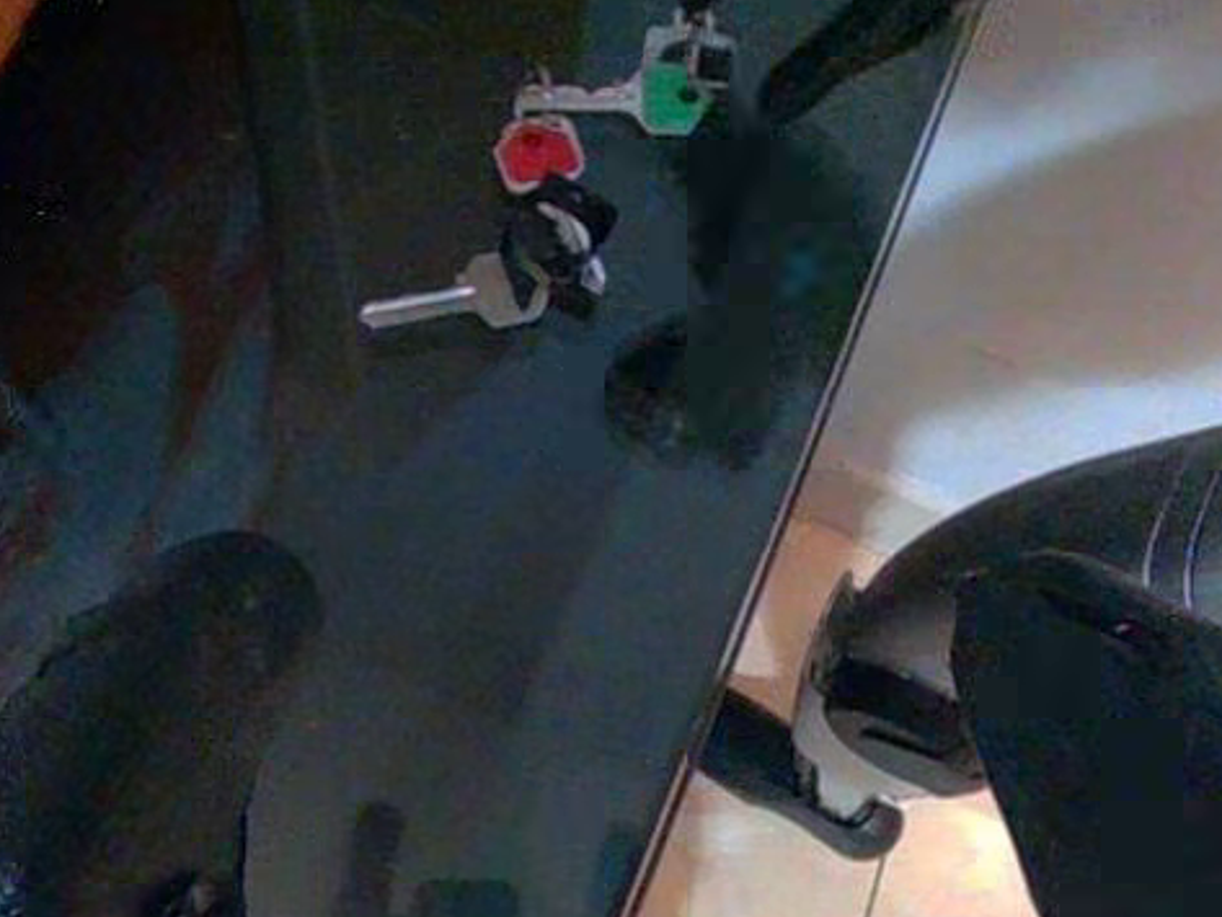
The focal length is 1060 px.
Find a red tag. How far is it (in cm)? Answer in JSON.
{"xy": [536, 148], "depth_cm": 26.9}
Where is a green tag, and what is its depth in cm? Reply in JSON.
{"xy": [673, 99], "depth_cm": 28.2}
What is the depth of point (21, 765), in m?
0.064
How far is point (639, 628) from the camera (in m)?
0.239
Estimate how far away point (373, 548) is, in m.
0.236
